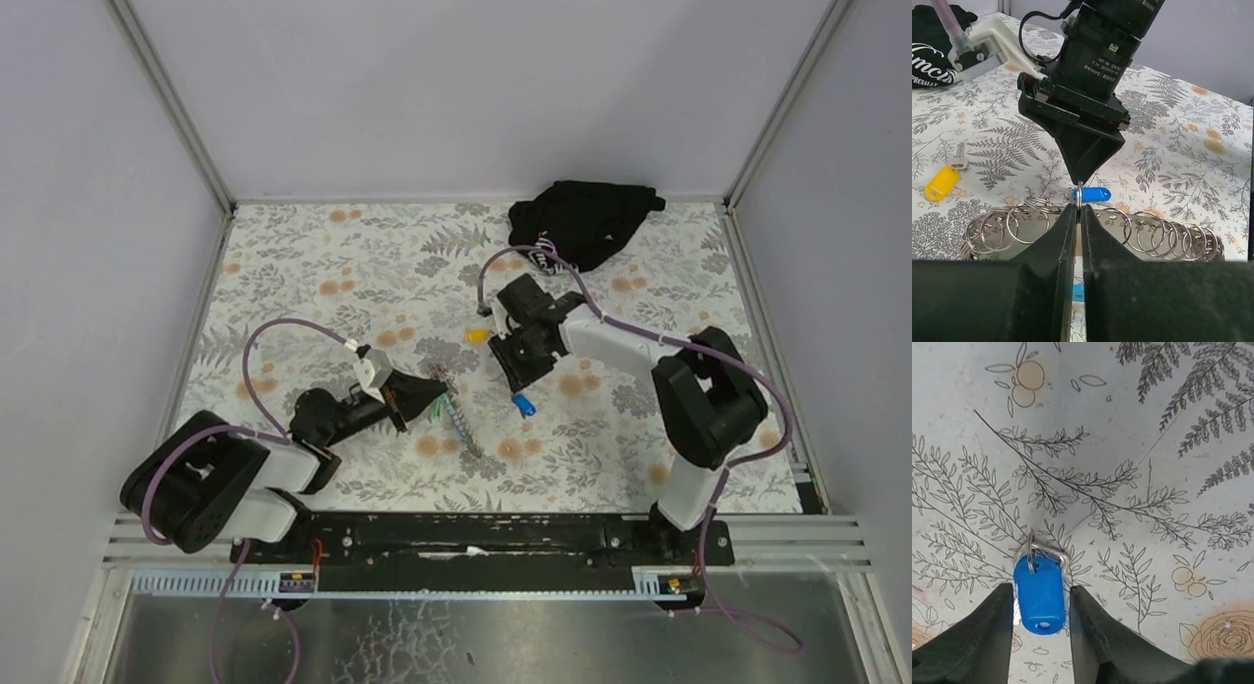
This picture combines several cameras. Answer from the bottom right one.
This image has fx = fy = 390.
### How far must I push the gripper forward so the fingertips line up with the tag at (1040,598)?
1.3 cm.

